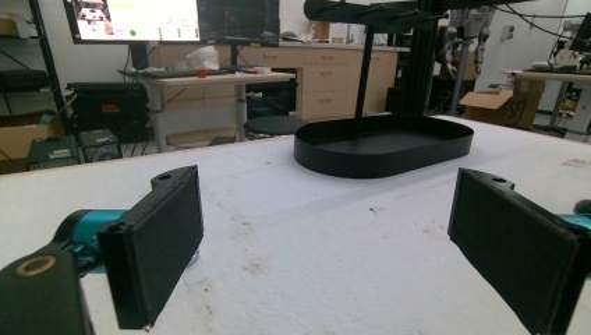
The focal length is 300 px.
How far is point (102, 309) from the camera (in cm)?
16.2
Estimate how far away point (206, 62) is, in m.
1.715
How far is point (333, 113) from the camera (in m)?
3.215
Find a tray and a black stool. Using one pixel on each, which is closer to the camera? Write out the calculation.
Tray: at (365, 145), depth ≈ 46.3 cm
Black stool: at (265, 127), depth ≈ 131.4 cm
Comparison: 46.3 < 131.4
Answer: tray
